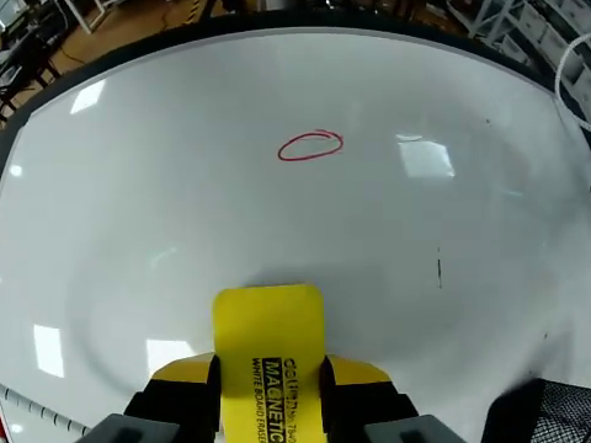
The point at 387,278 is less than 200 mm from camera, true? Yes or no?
yes
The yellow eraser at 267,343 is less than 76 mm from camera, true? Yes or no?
no
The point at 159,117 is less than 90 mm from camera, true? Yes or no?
no
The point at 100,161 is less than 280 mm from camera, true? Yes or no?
yes
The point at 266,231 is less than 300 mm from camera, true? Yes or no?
yes
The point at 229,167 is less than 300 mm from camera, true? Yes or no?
yes
